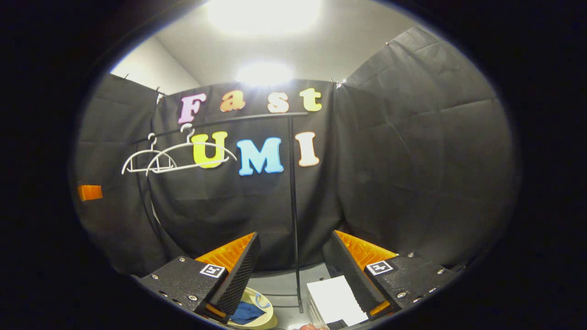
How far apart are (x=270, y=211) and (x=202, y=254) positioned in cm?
83.9

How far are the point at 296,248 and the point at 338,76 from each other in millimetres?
3509

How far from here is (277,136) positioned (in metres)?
1.164

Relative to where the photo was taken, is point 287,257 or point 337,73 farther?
point 337,73

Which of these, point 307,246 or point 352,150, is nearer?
point 352,150

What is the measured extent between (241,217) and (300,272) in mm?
802

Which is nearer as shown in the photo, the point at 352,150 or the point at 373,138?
the point at 373,138

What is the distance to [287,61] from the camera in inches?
81.14

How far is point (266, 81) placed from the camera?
112.7cm

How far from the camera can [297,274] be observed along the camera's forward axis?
1.844 ft

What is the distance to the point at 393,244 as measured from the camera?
55.0 cm

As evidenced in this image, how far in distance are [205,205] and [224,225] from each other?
0.237 m

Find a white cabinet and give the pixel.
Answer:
(332, 302)

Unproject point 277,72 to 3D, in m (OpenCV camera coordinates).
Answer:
(-0.358, -2.302, 2.474)

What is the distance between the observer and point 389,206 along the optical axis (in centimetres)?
63.8

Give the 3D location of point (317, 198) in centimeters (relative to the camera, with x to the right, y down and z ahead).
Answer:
(18.3, 27.4, 118.0)

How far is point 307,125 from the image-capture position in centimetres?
119.9

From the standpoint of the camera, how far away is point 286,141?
3.860 feet
